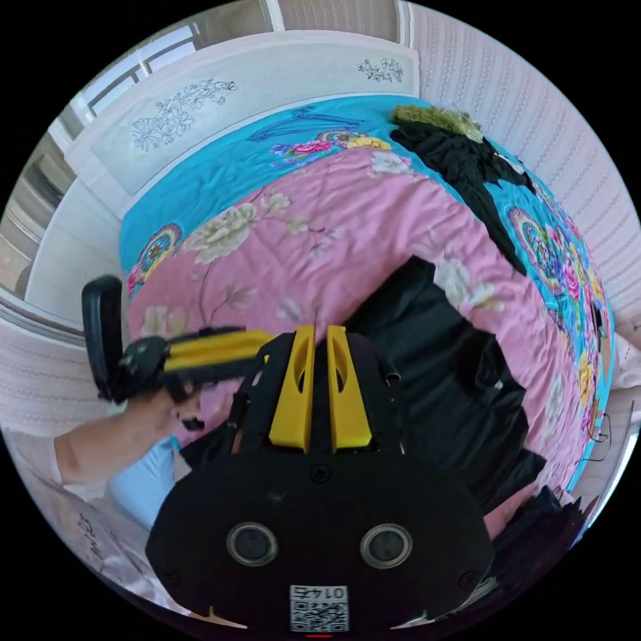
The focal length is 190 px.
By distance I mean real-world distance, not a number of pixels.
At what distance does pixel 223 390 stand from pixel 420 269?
34.6cm

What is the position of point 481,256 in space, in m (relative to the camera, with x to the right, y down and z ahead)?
(0.311, -0.135, 0.267)

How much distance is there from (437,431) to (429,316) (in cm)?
16.7

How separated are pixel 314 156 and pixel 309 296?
1.346 ft

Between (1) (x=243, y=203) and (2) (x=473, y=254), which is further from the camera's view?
(1) (x=243, y=203)

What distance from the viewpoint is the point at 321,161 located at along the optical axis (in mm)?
359

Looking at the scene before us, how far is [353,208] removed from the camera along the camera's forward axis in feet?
0.98

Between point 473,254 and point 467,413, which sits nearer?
point 467,413

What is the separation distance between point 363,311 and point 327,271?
0.08 m

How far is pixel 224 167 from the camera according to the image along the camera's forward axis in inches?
15.33

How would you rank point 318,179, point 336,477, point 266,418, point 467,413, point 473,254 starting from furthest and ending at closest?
point 318,179, point 473,254, point 467,413, point 266,418, point 336,477

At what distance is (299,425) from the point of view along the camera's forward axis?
6.2 cm

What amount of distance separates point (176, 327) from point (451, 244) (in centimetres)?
51.3

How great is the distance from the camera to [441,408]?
0.22 m

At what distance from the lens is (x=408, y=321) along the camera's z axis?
0.793ft

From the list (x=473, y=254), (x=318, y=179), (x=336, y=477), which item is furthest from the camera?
(x=318, y=179)

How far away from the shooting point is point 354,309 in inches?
10.34

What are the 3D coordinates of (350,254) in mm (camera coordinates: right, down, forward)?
(49, -113, 281)

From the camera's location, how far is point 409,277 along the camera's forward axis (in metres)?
0.25

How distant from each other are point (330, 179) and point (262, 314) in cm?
32.0

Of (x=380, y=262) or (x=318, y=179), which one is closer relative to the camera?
(x=380, y=262)

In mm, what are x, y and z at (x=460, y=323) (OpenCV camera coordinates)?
(217, -4, 242)

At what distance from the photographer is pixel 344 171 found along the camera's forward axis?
335 mm
